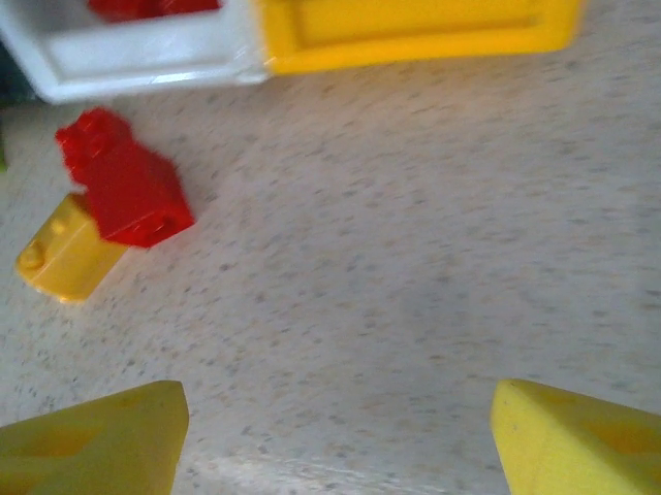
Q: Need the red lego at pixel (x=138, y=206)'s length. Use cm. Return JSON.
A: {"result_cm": 7.4}
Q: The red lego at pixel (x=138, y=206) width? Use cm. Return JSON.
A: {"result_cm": 3.9}
